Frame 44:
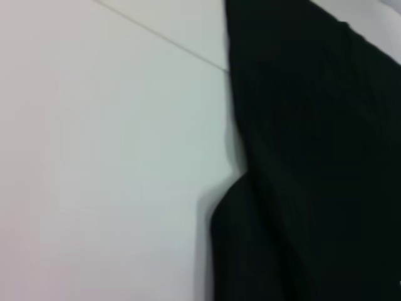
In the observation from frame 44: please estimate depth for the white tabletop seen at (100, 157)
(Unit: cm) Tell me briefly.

22.6 centimetres, roughly.

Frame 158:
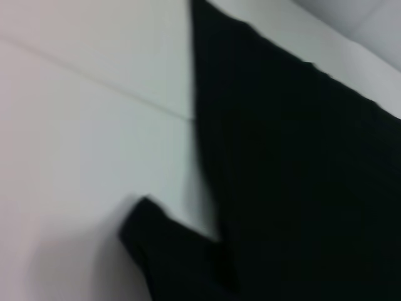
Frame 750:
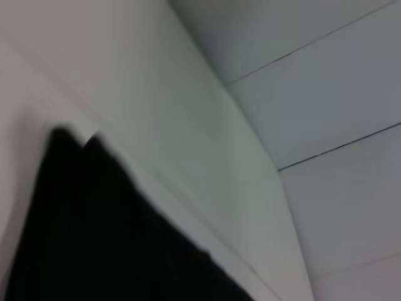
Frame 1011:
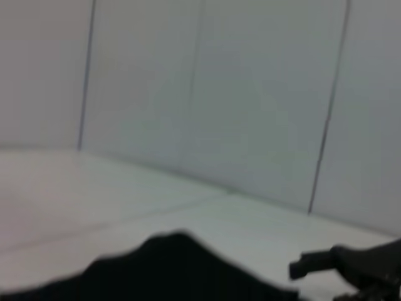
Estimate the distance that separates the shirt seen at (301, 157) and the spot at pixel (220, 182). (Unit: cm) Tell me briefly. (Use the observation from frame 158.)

Looks like 14.7 centimetres.

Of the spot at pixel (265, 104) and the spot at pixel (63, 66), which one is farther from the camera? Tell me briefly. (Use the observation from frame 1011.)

The more distant is the spot at pixel (63, 66).

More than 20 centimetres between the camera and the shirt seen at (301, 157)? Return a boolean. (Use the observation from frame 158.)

true

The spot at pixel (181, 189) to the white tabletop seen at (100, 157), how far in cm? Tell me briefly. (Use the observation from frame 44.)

Around 5.6 centimetres.

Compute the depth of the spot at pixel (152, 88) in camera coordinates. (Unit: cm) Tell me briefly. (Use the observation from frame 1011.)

Looks like 102.8 centimetres.

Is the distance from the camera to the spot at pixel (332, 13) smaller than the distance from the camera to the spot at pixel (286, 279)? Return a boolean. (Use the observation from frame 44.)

false

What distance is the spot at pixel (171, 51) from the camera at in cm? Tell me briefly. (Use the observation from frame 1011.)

About 98.8 centimetres.

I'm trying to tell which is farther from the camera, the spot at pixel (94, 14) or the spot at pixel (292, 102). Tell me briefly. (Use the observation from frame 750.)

The spot at pixel (292, 102) is more distant.

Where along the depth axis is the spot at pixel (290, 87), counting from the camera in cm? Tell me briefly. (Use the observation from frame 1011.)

85.3 centimetres or so.

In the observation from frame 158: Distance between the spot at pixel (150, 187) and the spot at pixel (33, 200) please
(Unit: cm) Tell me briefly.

Approximately 8.8 centimetres.

